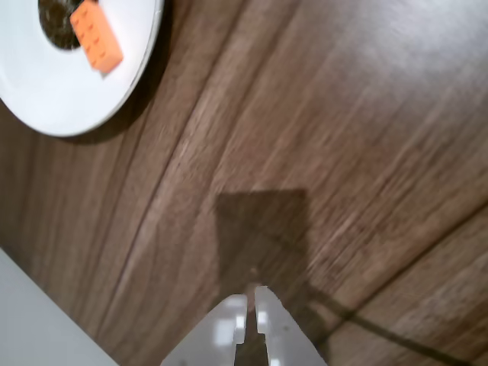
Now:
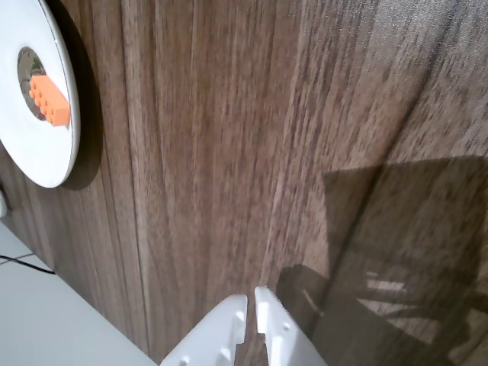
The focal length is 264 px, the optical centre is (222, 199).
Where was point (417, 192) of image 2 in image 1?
[462, 261]
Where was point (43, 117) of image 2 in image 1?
[63, 48]
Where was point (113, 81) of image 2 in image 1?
[195, 56]
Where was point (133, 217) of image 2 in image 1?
[148, 197]
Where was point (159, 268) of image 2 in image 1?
[160, 255]
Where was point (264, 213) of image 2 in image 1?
[321, 239]
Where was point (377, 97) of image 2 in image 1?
[466, 186]
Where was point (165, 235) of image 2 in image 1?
[187, 226]
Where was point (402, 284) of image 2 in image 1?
[419, 323]
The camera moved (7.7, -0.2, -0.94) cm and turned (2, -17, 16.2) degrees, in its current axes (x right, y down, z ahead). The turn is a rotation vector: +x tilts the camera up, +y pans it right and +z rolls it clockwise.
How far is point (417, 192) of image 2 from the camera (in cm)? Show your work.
Same point in image 1: (462, 261)
Lens distortion: small
Without the rotation = (462, 261) rotated by (-2, 17, -16.2) degrees = (684, 185)
Parallax in x = 684 - 417 = 267 px
Pixels from centre = 684 - 222 = 462 px
Depth = (focal length · move right - pixels from centre · move ahead) / parallax = (264 · 7.7 - 462 · (-0.94)) / 267 = (2032.8 - (-434.28)) / 267 = 2467.08 / 267 = 9.2 cm
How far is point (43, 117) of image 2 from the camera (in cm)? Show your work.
Same point in image 1: (63, 48)
Lens distortion: small
Without the rotation = (63, 48) rotated by (-2, 17, -16.2) degrees = (129, 111)
Parallax in x = 129 - 43 = 86 px
Pixels from centre = 129 - 222 = -93 px
Depth = (focal length · move right - pixels from centre · move ahead) / parallax = (264 · 7.7 - (-93) · (-0.94)) / 86 = (2032.8 - 87.42) / 86 = 1945.38 / 86 = 22.6 cm
